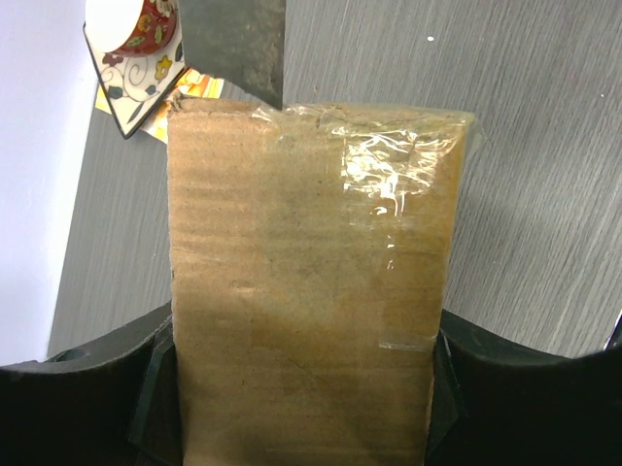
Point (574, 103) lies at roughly 26.5cm from the camera.
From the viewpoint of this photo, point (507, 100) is 28.7cm away.
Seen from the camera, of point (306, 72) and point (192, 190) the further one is point (306, 72).
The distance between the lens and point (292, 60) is 39.5cm.
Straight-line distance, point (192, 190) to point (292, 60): 36.5cm.
